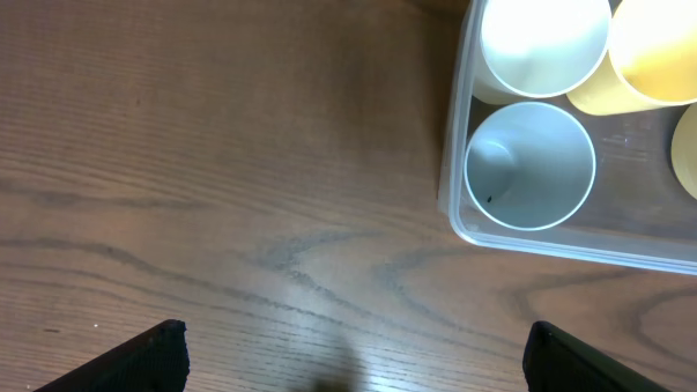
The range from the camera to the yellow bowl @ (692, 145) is 270 mm.
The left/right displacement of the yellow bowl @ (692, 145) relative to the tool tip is 250 mm right.
